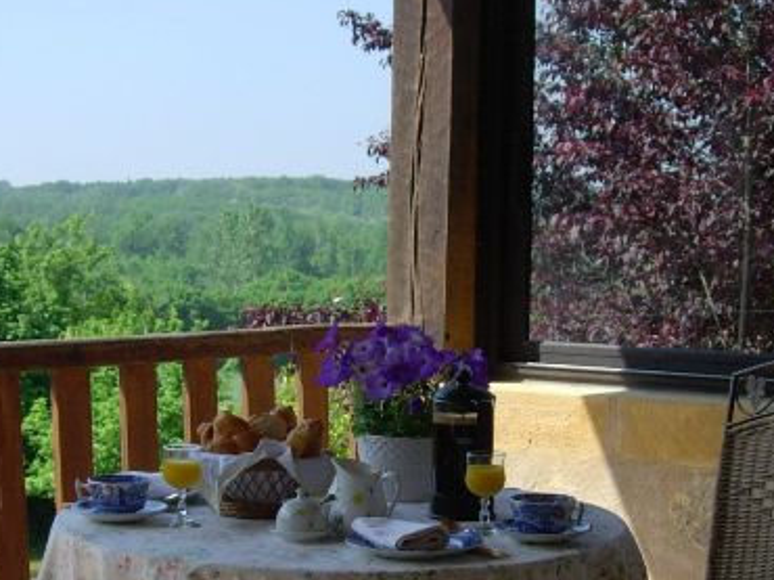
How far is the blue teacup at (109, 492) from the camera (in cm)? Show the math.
Endpoints: (78, 494), (149, 494)
Physical span ≈ 12.5 cm
Apparent span = 149 − 78 = 71 px
Focal length ≈ 1840 px
Depth = focal length × physical span ÷ apparent span = 1840 × 12.5 ÷ 71 = 323.9 cm
